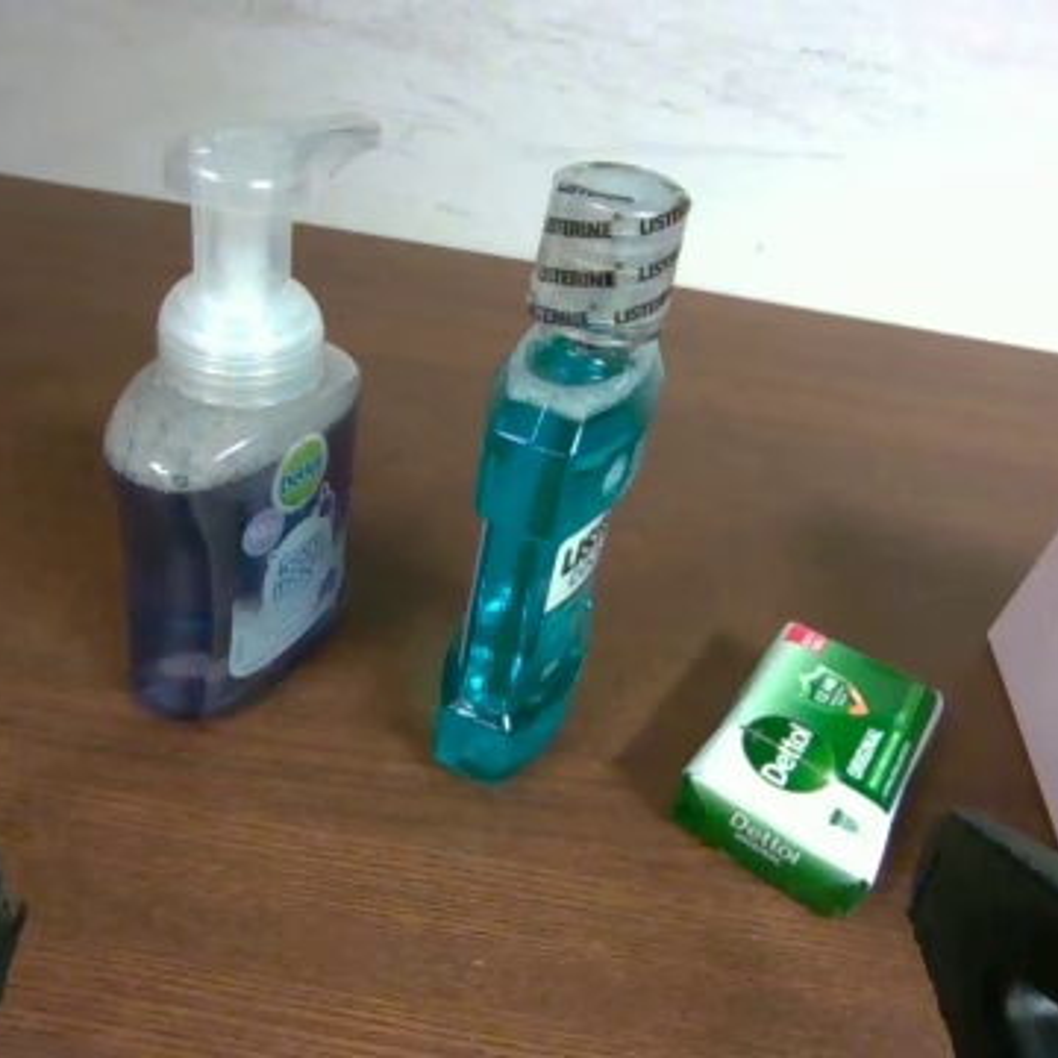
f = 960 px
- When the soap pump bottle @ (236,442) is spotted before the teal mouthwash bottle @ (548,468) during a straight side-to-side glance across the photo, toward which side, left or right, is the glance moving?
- Right
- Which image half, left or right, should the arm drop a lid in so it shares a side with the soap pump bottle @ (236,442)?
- Left
